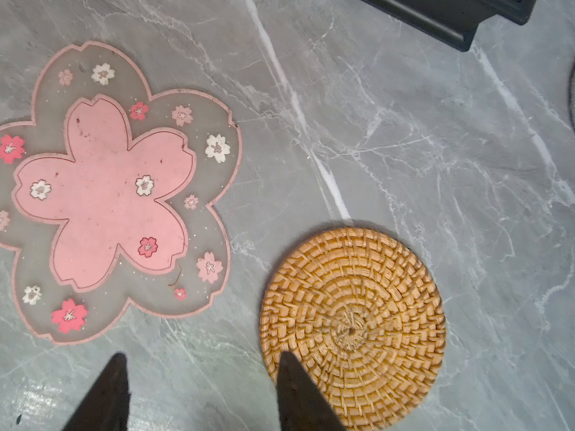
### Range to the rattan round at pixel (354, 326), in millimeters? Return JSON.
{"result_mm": 220}

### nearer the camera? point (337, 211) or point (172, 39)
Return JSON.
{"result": "point (172, 39)"}

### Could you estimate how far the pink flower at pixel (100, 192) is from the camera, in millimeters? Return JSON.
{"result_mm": 174}

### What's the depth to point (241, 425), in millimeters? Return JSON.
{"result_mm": 209}

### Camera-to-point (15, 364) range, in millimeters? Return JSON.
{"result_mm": 169}

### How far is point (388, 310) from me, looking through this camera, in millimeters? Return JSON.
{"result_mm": 226}

